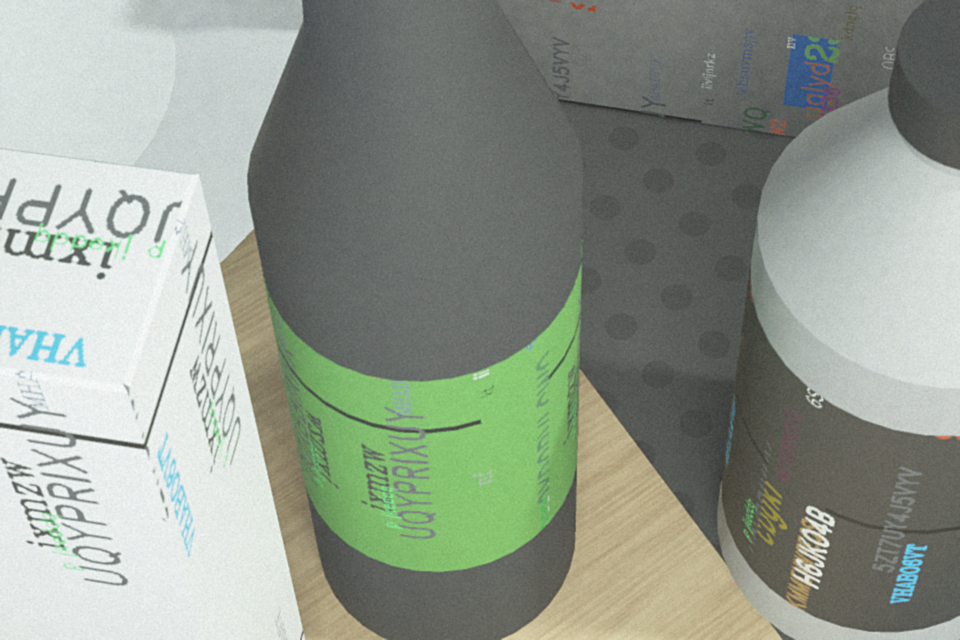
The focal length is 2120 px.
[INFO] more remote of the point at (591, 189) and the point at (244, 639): the point at (591, 189)
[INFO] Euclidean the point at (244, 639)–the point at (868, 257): 13.5 cm
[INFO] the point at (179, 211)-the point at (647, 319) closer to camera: the point at (179, 211)
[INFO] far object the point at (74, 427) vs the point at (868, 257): the point at (868, 257)
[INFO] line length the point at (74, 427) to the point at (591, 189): 25.6 cm
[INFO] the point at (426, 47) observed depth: 32.7 cm
